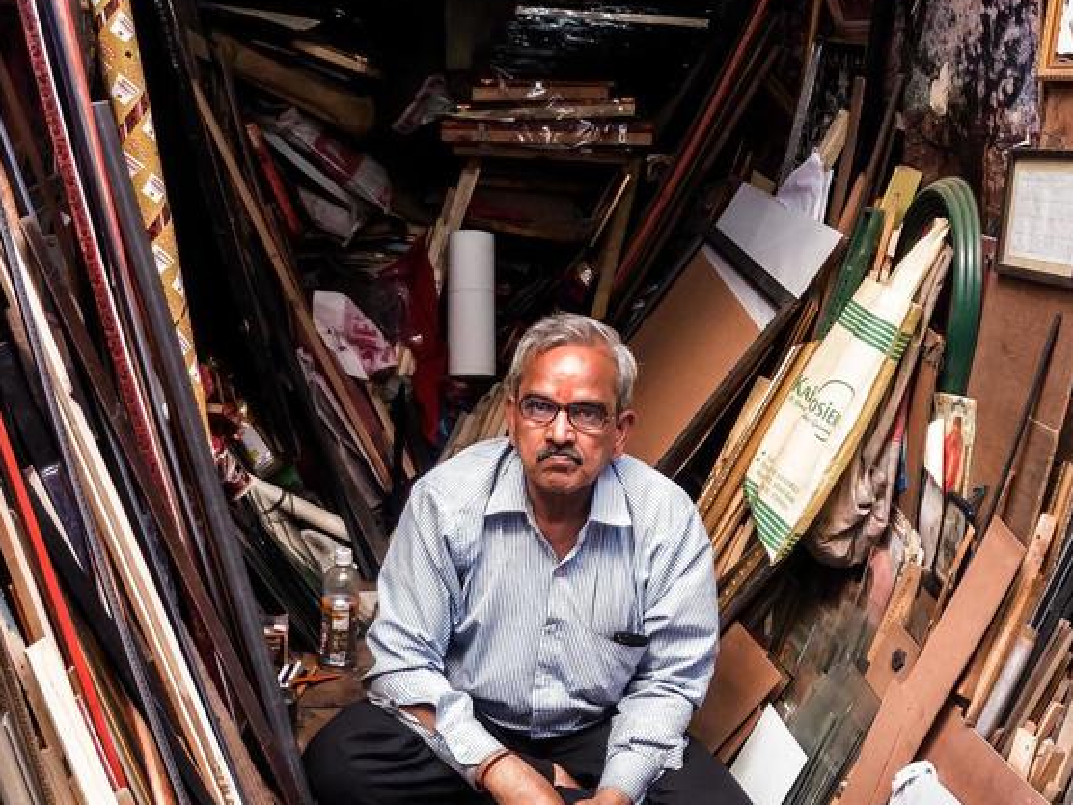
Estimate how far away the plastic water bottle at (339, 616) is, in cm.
363.9
